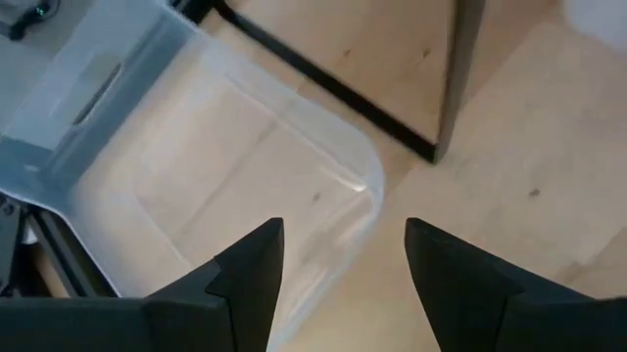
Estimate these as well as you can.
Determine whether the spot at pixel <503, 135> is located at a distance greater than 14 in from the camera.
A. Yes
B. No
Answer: B.
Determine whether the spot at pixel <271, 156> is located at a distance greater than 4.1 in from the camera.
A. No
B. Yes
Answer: B.
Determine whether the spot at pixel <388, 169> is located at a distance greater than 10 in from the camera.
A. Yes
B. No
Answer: B.
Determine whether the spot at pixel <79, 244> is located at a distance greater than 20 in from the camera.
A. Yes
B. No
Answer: B.
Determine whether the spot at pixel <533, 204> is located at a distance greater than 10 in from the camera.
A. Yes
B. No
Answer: B.
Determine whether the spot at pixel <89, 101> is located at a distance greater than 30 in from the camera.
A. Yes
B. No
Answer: B.
